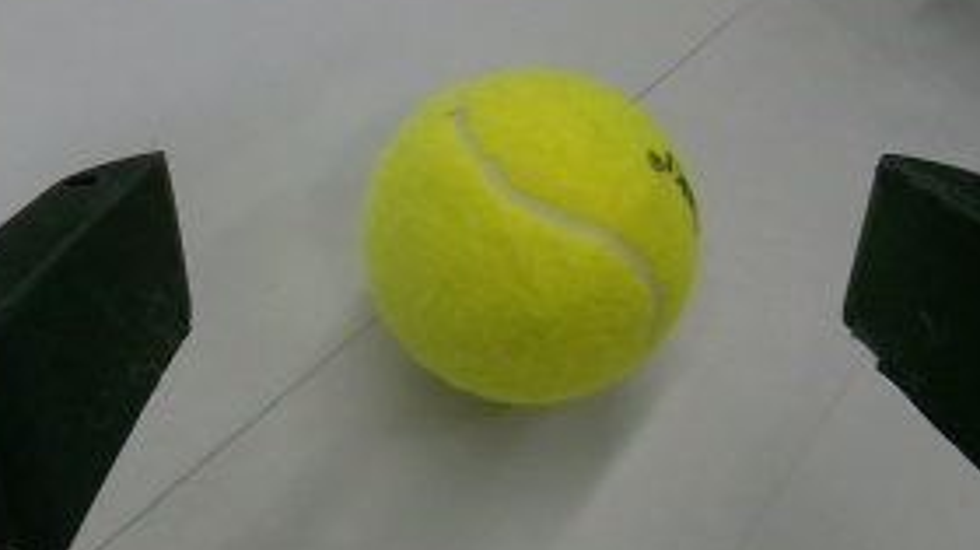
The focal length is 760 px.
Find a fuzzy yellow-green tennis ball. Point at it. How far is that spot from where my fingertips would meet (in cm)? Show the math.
Where the fingertips would meet: at (502, 223), depth: about 10.8 cm
Fuzzy yellow-green tennis ball: at (533, 229), depth: about 12.3 cm
Forward = object depth - fingertip depth = 12.3 - 10.8 = 1.5 cm
Right of the fingertips: about 0.6 cm
Down from the fingertips: about 0.0 cm
Total distance = sqrt(forward^2 + right^2 + down^2) = sqrt(1.5^2 + 0.6^2 + 0.0^2) = 1.6 cm
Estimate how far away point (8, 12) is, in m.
0.202
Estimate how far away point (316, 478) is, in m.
0.155
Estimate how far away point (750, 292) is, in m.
0.200
